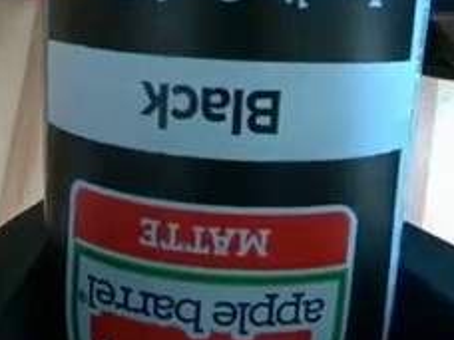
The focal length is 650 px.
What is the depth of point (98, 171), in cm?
6.6
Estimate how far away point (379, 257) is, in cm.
6.8
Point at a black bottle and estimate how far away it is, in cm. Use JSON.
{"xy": [233, 58], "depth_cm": 5.9}
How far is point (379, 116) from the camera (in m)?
0.063
